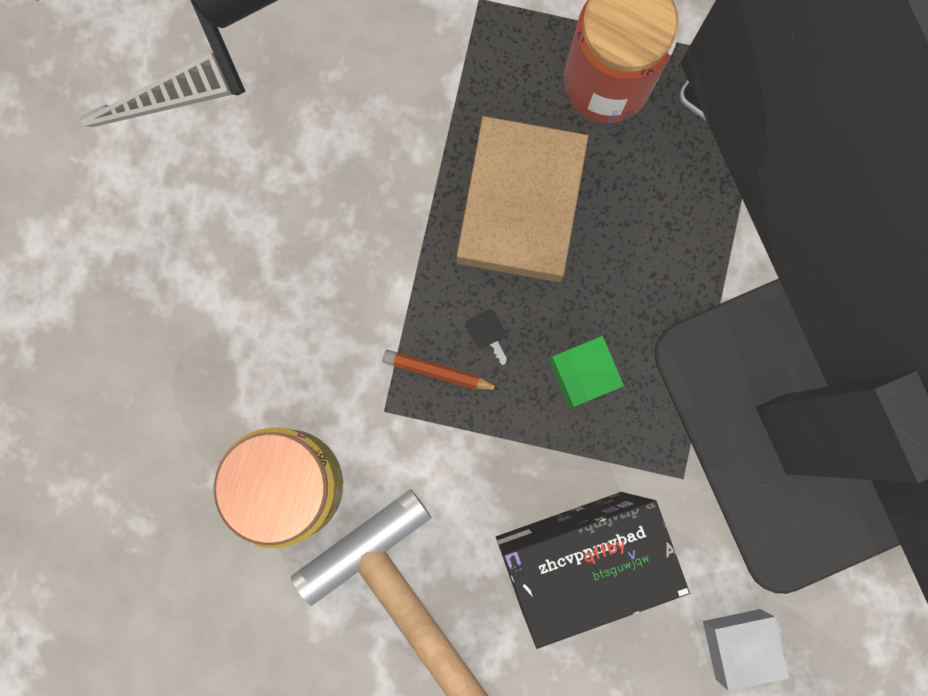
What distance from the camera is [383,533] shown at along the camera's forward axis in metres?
0.91

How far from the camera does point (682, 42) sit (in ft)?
3.19

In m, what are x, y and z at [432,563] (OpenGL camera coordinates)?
(-0.024, -0.163, -0.938)

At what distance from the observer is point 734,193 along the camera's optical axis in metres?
0.96

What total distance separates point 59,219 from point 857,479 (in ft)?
2.10

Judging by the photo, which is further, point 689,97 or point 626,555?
point 689,97

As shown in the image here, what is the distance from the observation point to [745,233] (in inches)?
37.81

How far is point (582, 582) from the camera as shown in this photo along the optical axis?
0.77 m

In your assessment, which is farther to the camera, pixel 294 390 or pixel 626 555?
pixel 294 390

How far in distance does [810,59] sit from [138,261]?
1.773ft

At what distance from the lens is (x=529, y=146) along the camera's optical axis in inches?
36.58

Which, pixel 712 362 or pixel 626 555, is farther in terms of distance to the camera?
pixel 712 362

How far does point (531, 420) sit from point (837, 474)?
239 millimetres

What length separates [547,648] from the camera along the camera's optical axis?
93.3 centimetres

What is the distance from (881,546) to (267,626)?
465mm

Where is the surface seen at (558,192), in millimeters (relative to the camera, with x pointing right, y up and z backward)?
(71, 116, -926)

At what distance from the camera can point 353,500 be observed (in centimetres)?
94.2
